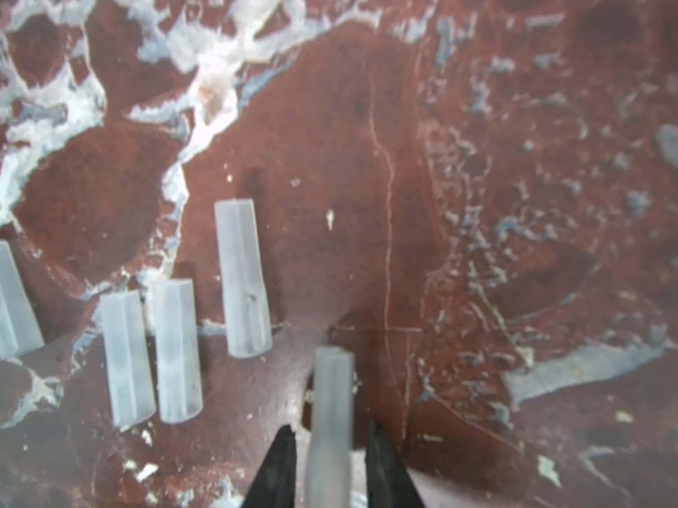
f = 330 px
To bring the tool in line with the protective caps, nudge it left.
For the fingers to point right at the protective caps, the wrist-cam view says move up.
